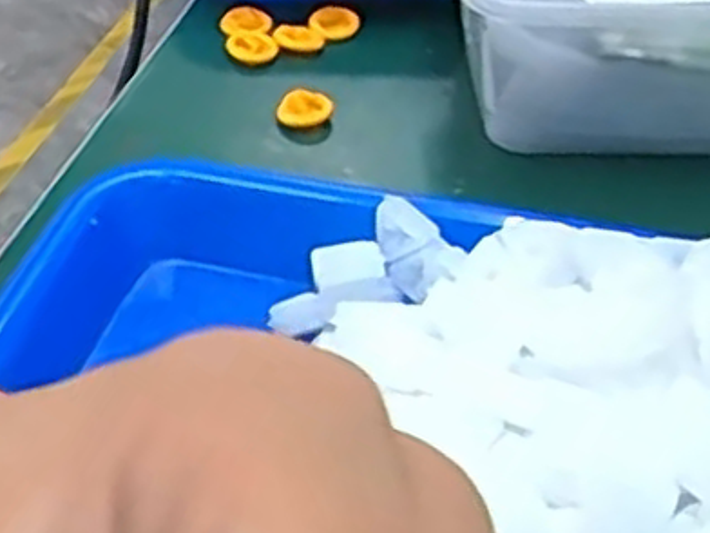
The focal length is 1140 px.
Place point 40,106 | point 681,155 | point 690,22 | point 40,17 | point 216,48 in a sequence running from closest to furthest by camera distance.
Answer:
point 690,22
point 681,155
point 216,48
point 40,106
point 40,17

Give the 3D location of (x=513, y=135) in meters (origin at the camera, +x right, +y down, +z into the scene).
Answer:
(0.055, -0.045, 0.395)

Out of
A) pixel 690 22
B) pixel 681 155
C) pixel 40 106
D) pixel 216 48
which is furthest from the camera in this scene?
pixel 40 106

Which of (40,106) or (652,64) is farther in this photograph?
(40,106)

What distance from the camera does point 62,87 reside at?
1.644 meters

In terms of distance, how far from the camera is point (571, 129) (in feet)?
1.281

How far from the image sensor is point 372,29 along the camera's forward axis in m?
0.453

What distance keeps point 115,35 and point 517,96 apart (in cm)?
141.9

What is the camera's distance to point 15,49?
1.736 meters

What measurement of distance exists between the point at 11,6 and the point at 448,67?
1654 millimetres

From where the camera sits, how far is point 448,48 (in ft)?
1.469

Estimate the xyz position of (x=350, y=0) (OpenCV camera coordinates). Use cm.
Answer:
(-0.2, -10.7, 45.5)

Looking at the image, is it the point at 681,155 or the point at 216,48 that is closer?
the point at 681,155

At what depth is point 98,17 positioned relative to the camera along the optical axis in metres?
1.808

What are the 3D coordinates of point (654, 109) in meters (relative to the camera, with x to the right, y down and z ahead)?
(0.101, -0.053, 0.385)

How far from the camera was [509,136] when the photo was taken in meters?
0.395

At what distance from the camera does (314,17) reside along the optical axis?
457mm

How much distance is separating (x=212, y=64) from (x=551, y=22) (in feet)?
0.474

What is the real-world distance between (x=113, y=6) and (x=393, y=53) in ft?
4.813

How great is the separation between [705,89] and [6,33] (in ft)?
5.188

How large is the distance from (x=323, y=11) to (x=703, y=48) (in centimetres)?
15.8
